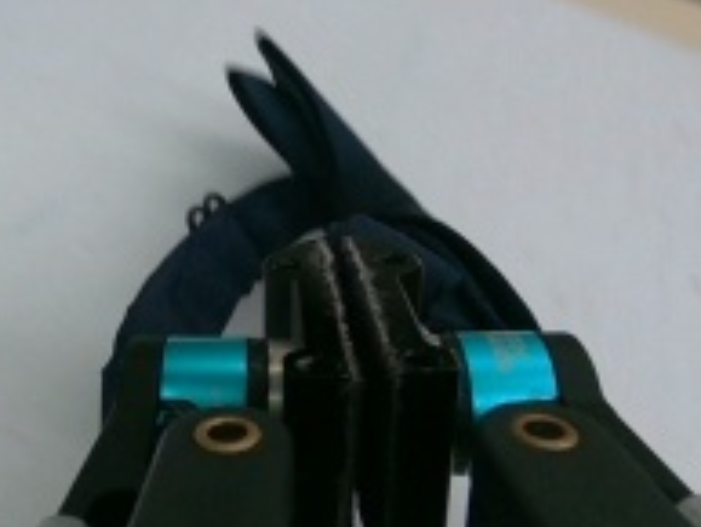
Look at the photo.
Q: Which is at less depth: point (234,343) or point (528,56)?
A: point (234,343)
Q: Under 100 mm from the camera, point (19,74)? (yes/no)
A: no
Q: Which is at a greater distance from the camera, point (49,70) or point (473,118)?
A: point (473,118)
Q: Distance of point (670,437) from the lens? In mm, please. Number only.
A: 215
